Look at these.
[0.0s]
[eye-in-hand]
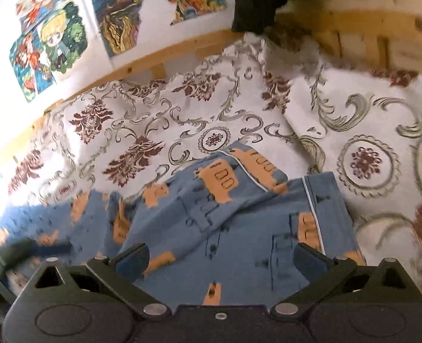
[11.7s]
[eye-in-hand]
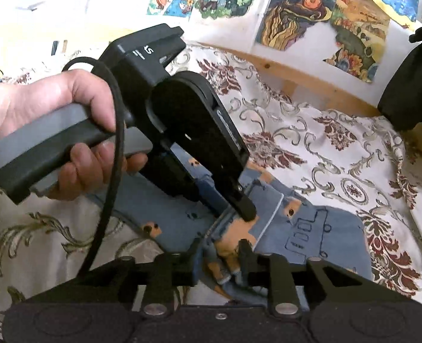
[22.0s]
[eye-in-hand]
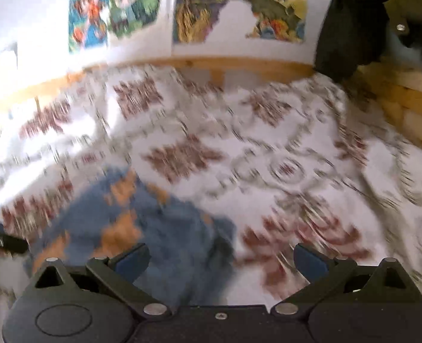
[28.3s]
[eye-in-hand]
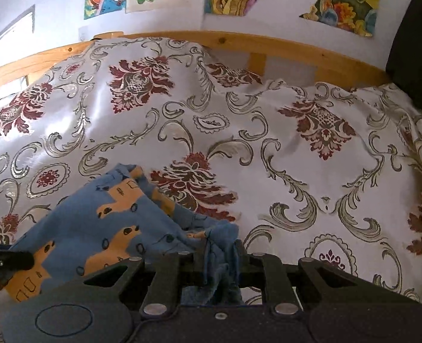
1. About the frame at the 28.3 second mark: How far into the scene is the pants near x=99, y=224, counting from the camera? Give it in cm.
18.4 cm
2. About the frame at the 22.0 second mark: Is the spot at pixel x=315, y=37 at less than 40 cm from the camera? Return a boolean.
false
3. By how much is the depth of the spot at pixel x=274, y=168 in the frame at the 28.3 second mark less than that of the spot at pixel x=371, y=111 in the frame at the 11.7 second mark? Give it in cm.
38.3 cm
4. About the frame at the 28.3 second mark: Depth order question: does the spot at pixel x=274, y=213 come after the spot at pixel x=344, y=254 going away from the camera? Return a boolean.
true
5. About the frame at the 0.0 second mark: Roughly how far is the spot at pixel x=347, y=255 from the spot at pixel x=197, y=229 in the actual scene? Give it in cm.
16.3 cm
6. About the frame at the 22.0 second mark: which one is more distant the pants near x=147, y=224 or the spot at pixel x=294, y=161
the spot at pixel x=294, y=161
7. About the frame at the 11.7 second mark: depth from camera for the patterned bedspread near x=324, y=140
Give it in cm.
53.0 cm
